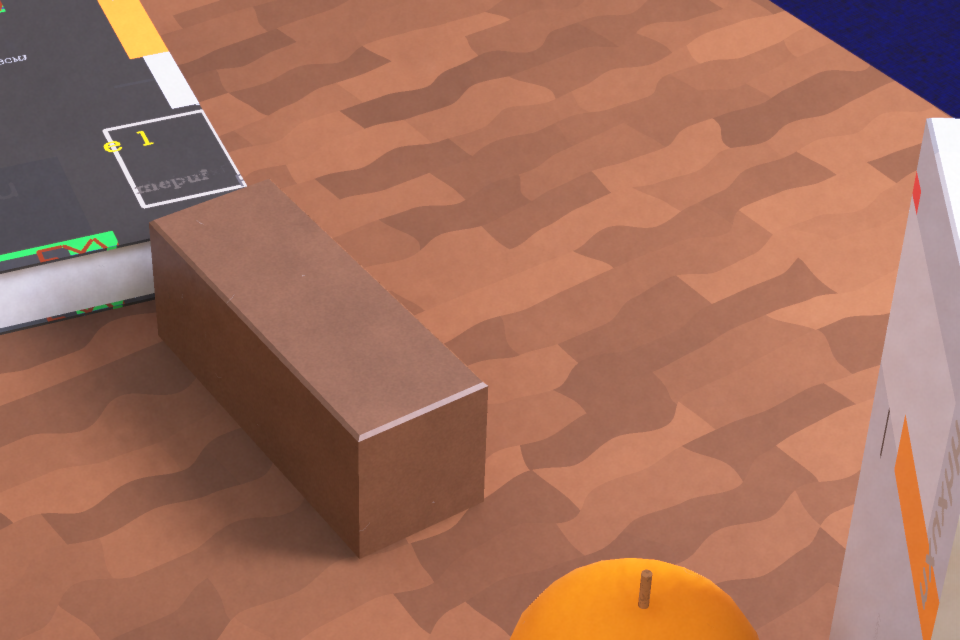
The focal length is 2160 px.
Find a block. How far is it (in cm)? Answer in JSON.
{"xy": [320, 365], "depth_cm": 57.6}
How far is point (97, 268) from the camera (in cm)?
65.4
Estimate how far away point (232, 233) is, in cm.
62.1
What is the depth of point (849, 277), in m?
0.686
